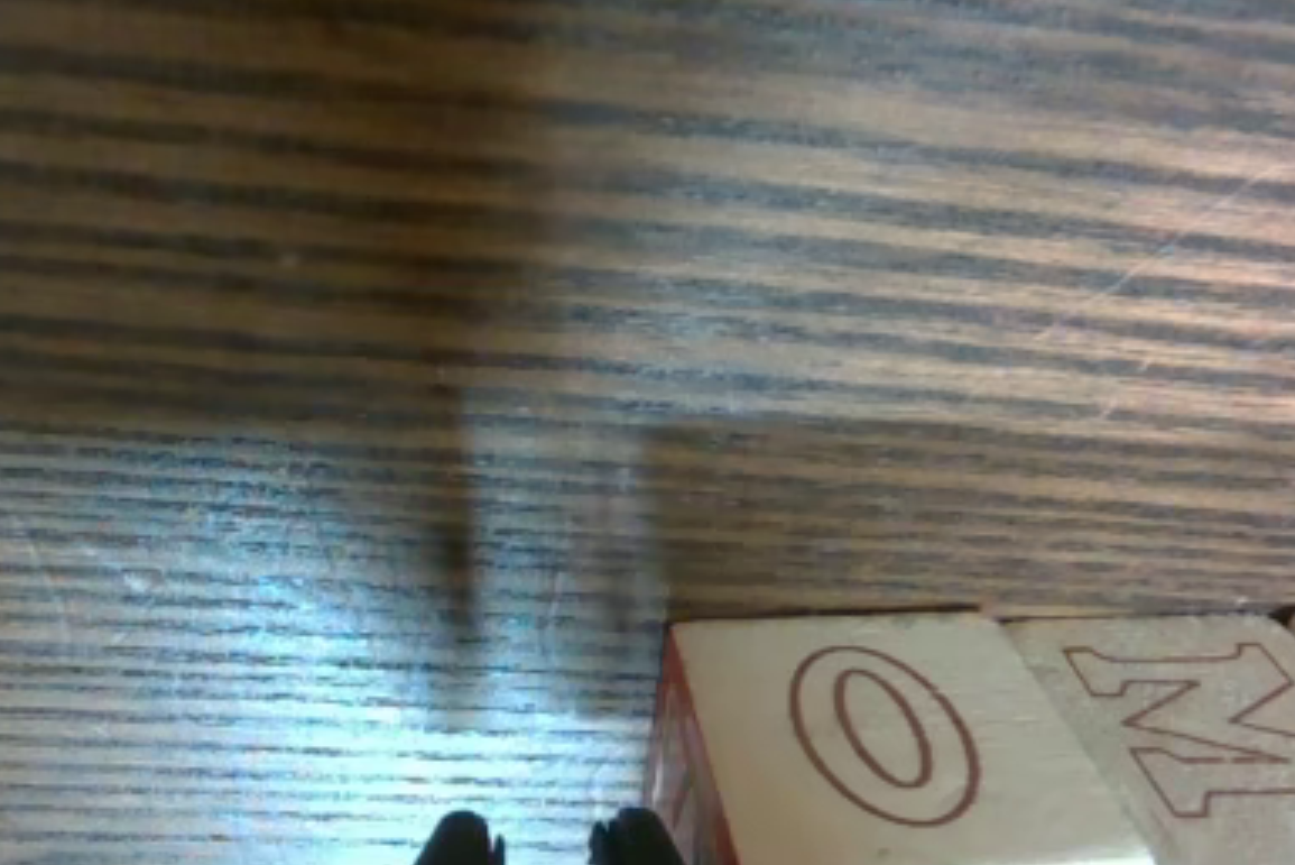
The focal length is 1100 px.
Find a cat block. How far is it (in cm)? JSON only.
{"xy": [882, 799], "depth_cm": 8.1}
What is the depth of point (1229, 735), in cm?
9.0
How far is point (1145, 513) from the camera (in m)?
0.10
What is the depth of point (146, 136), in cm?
7.3
